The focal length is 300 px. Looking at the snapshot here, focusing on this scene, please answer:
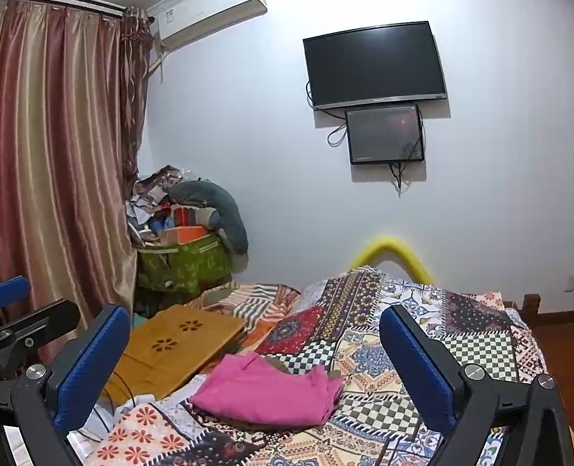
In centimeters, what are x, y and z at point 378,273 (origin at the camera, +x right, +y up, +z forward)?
(30.7, -13.4, 96.1)

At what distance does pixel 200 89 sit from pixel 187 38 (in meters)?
0.45

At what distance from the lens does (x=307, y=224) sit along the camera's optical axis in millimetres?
1764

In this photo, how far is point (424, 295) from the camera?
2.670 ft

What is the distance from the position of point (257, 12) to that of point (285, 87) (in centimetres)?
58.8

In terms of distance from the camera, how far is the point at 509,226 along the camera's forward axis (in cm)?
129.2

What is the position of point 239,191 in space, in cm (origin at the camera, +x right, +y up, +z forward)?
(-30.0, 26.8, 188.6)

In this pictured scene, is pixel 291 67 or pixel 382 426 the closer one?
pixel 382 426

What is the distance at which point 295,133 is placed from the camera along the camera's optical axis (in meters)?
1.66

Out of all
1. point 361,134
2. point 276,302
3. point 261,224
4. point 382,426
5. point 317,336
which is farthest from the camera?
point 261,224

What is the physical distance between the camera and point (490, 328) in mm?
594

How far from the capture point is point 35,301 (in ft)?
3.67

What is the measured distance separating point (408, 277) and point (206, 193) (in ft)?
4.24

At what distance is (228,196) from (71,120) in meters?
1.13

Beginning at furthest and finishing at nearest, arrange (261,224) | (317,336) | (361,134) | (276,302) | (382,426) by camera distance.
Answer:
(261,224), (361,134), (276,302), (317,336), (382,426)

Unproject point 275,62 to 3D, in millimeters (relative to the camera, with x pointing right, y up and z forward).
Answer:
(-45, 1024, 1596)

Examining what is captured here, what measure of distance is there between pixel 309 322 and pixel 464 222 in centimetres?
110.4

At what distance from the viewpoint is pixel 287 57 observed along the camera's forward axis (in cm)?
155.9

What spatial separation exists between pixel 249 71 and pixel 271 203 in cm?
85.4

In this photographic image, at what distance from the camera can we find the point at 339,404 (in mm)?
499

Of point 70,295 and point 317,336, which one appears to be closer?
point 317,336

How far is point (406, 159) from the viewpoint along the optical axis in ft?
4.56

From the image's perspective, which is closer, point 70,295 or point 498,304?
point 498,304
